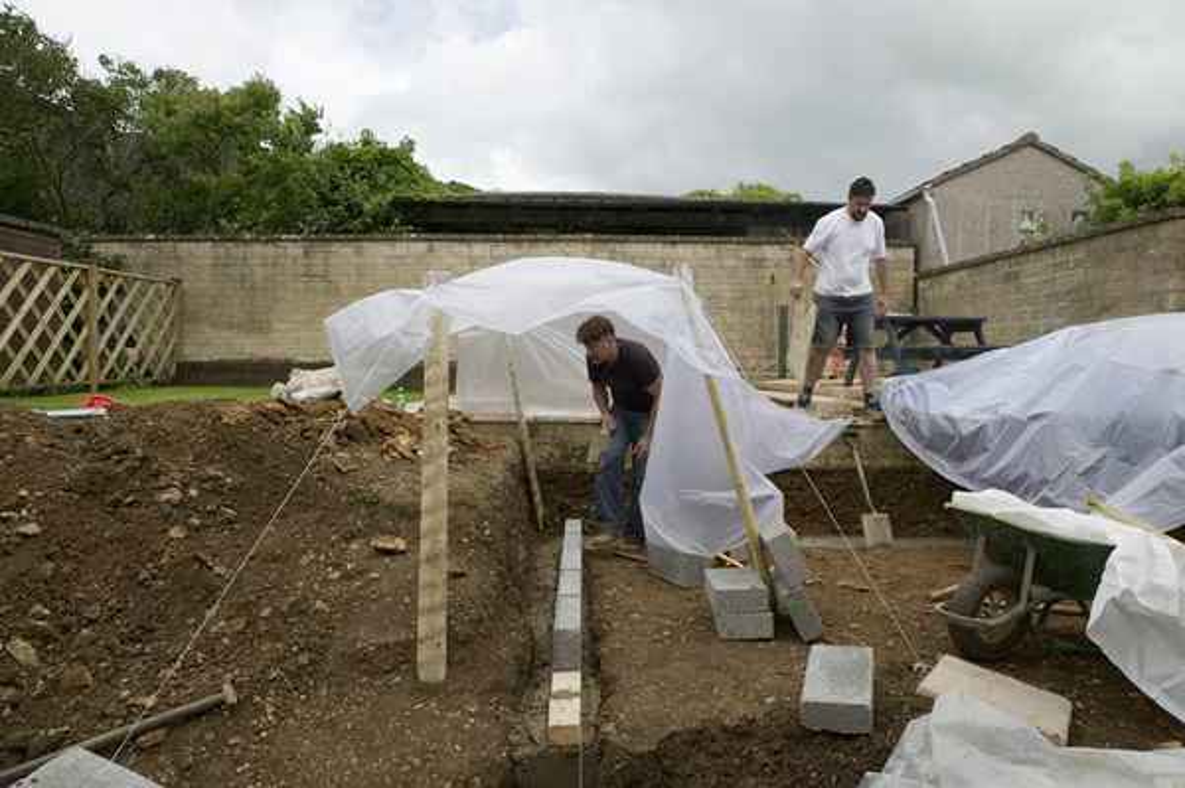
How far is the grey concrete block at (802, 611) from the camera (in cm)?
361.5
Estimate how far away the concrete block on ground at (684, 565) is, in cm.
446.9
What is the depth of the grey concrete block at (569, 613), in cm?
373.6
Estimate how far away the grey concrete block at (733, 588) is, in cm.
361.7
